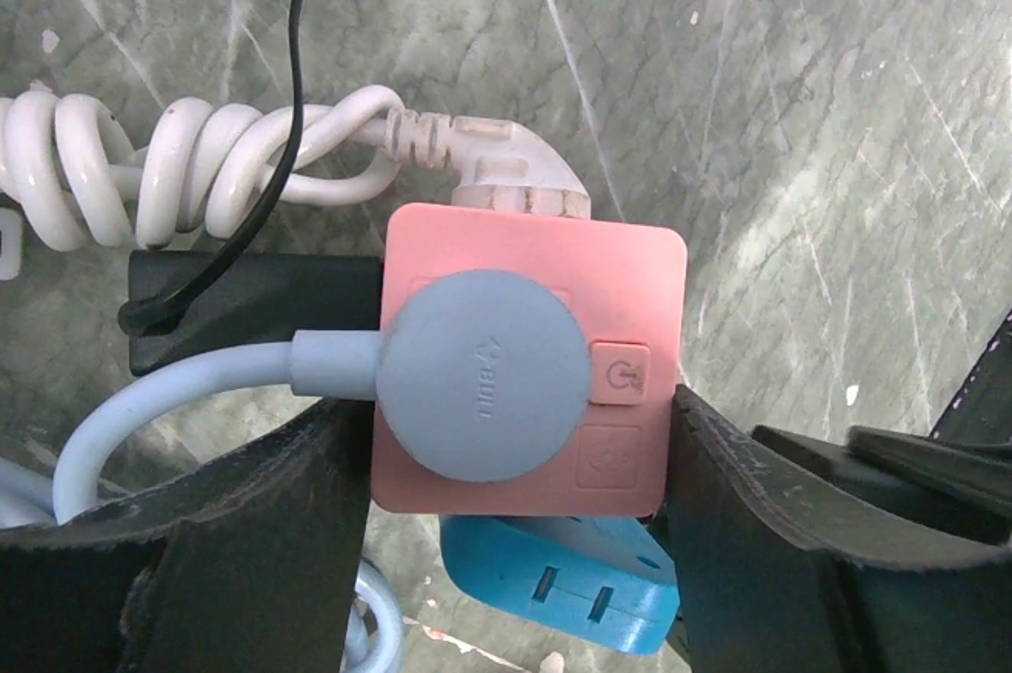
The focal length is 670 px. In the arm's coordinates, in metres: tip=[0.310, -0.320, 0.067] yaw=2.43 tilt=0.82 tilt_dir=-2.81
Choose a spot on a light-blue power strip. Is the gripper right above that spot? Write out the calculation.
Light-blue power strip: at (572, 572)
Spot straight below the gripper: (523, 393)
Gap right in the image ≈ 0.001 m
Gap up in the image ≈ -0.033 m
Image right, in the arm's axes = (cos(yaw), sin(yaw)) = (cos(2.43), sin(2.43)) = (-0.757, 0.653)
Image up, in the arm's axes = (-sin(yaw), cos(yaw)) = (-0.653, -0.757)
Move = gap right × image right + gap up × image up = 0.001 × (-0.757, 0.653) + (-0.033) × (-0.653, -0.757) = (0.021, 0.026) m
Target = tip + move = (0.310, -0.320) + (0.021, 0.026) = (0.331, -0.294) m
Distance to move = √(0.021² + 0.026²) = 0.033 m
Lined up (within 0.02 m)? 0.033 ≥ 0.02, so no
